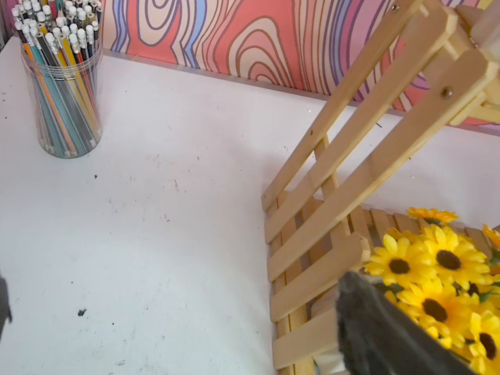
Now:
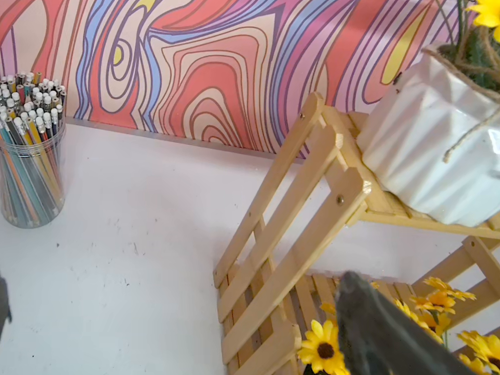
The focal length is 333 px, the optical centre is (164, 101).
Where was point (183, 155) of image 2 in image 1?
[228, 92]
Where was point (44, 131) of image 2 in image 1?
[79, 51]
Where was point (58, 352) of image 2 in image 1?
[97, 281]
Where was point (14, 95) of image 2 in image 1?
[45, 9]
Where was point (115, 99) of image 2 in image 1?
[155, 30]
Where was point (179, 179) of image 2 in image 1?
[223, 117]
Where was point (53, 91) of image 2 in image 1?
[88, 6]
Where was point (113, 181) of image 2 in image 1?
[153, 116]
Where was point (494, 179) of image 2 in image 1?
out of view
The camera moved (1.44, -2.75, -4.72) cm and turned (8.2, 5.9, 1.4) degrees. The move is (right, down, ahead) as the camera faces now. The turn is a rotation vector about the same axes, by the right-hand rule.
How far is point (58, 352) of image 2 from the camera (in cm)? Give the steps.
In image 1: (97, 281)
Lens distortion: small, but non-square pixels can throw off triangulation
Depth by eye ≈ 35.5 cm
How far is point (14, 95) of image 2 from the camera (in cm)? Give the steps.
In image 1: (45, 9)
Lens distortion: small, but non-square pixels can throw off triangulation
Depth by eye ≈ 35.2 cm
